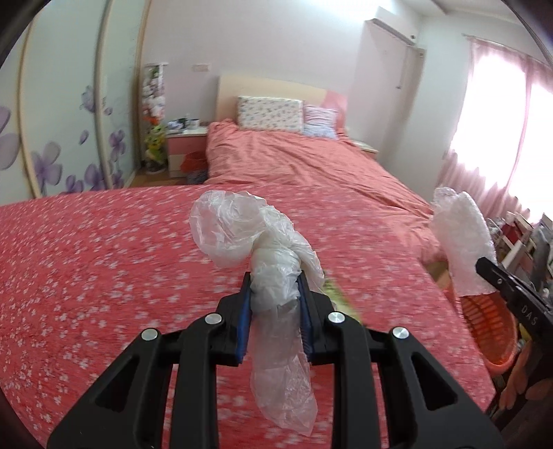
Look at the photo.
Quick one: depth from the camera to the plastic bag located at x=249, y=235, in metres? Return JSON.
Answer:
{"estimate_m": 0.12}
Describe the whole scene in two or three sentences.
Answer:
This is a bright bedroom with a bed against the far wall, a curtained window on the right and a wardrobe with purple flower designs on the left. A large reddish patterned surface fills the foreground. Black gripper fingers at the bottom hold a crumpled, whitish translucent plastic bag, and a similar bag is held by another black gripper at the right.
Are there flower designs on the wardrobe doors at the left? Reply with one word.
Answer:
Yes
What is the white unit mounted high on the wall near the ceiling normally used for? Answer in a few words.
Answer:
Cooling the room's air
